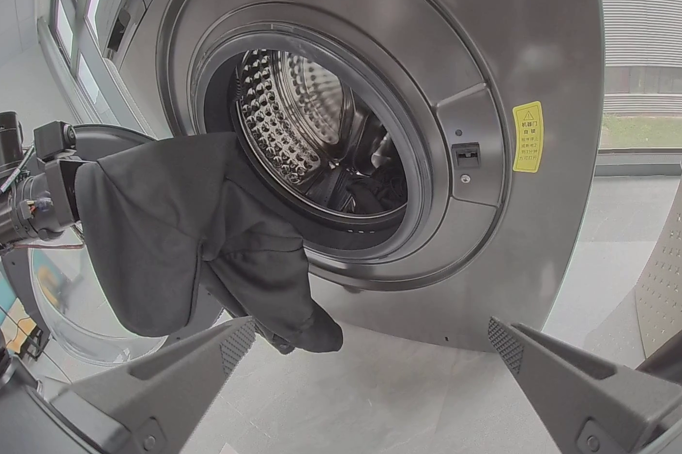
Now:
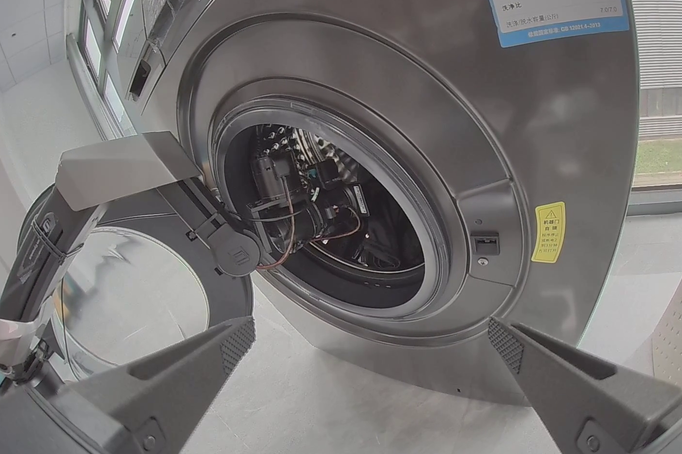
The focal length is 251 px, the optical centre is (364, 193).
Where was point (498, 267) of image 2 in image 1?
[481, 184]
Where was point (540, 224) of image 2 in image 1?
[519, 127]
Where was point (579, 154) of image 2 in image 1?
[550, 52]
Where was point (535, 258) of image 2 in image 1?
[516, 167]
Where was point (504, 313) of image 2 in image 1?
[489, 238]
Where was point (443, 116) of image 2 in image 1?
[418, 21]
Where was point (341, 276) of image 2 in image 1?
[325, 224]
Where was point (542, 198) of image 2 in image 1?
[519, 100]
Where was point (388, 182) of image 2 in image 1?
[368, 95]
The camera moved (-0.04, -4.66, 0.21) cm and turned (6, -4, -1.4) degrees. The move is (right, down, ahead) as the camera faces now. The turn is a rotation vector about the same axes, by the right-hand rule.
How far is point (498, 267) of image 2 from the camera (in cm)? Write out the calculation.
Match in image 1: (481, 184)
Lens distortion: too large to triangulate
Depth ≈ 19.0 cm
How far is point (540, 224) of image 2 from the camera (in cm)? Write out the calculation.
Match in image 1: (519, 127)
Lens distortion: too large to triangulate
Depth ≈ 14.6 cm
